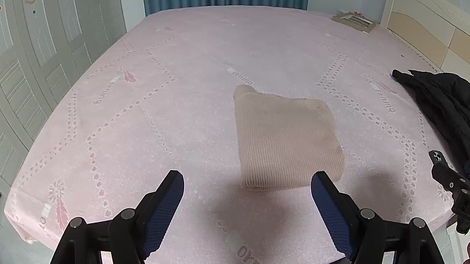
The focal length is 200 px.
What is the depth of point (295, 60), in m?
0.764
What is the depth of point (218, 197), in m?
0.347
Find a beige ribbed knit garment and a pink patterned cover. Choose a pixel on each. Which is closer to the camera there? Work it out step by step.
Beige ribbed knit garment: at (287, 141), depth ≈ 36.5 cm
Pink patterned cover: at (152, 108), depth ≈ 52.2 cm
Comparison: 36.5 < 52.2
Answer: beige ribbed knit garment
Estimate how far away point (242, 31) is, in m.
0.982
